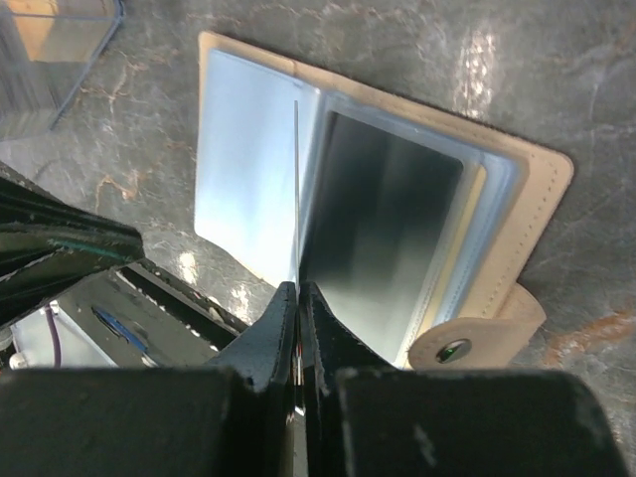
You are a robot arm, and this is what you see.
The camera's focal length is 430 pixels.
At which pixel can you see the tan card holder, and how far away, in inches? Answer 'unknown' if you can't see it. <540, 189>, 4.8 inches
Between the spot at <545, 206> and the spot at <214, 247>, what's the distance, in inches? 6.9
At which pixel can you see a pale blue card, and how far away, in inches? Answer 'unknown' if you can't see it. <242, 189>, 7.8 inches
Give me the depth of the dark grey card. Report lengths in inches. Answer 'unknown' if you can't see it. 6.2
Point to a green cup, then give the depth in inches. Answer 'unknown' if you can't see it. unknown
